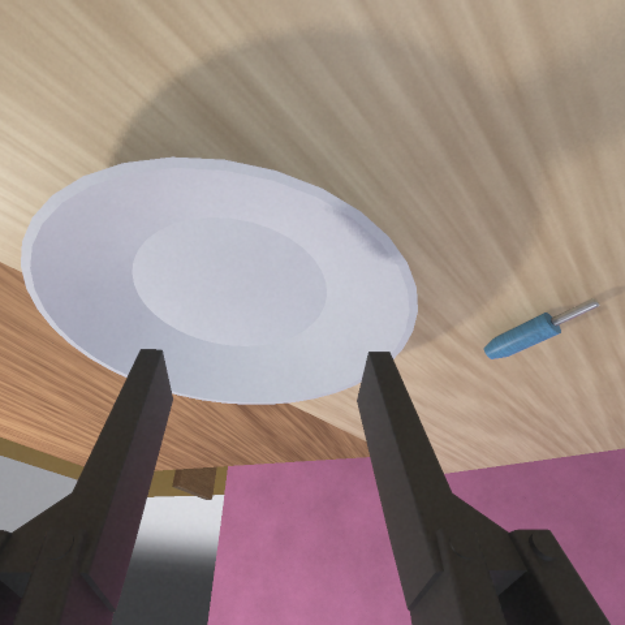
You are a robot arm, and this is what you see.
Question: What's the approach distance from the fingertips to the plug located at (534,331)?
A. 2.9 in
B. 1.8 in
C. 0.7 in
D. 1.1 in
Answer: B.

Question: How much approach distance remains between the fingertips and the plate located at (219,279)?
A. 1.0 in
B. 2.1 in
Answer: B.

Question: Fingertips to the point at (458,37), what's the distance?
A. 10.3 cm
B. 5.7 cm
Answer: A.

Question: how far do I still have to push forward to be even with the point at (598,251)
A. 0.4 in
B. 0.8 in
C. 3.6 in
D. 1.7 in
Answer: D.

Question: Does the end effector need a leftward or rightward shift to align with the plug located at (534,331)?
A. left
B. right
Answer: B.

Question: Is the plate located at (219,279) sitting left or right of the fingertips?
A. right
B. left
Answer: B.

